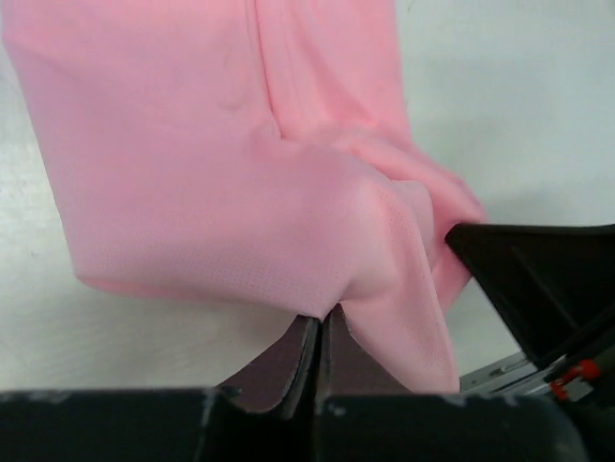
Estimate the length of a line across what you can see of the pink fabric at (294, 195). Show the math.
Actual size ≈ 21.5 cm
Edge pixels: (55, 195), (470, 195)
Size in the image = 470 - 55 = 415 px
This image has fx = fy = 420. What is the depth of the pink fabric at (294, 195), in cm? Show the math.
Distance from the camera = focal length * actual size / size in the image = 420 * 21.5 / 415 = 21.8 cm
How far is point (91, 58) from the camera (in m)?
0.212
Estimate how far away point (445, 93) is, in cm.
33.3
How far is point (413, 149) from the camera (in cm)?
31.4
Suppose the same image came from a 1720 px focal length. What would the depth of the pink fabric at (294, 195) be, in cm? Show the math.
Distance from the camera = focal length * actual size / size in the image = 1720 * 21.5 / 415 = 89.1 cm
